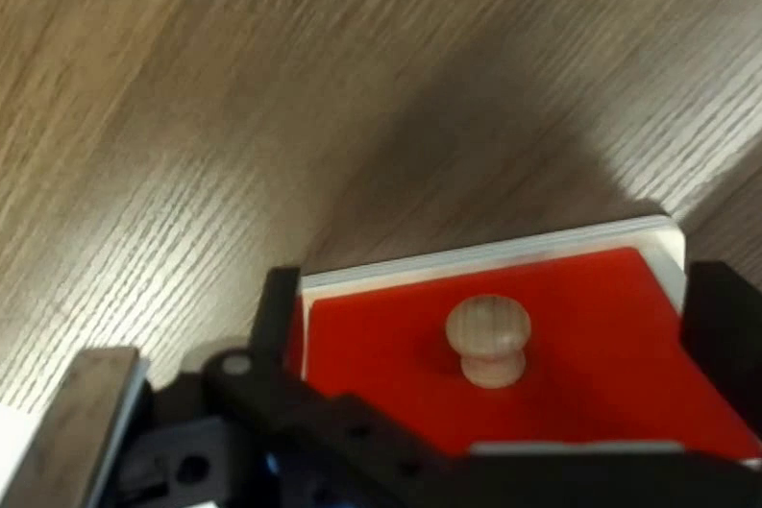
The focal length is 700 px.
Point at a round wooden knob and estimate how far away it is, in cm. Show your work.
Pixel: (490, 333)
Edge pixels: (488, 295), (488, 389)
Size in the image = 389 − 295 = 94 px
Actual size ≈ 2.8 cm
Distance from the camera = focal length × actual size ÷ size in the image = 700 × 2.8 ÷ 94 = 20.9 cm
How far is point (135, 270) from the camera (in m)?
0.261
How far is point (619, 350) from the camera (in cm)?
20.0
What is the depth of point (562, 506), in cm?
8.4
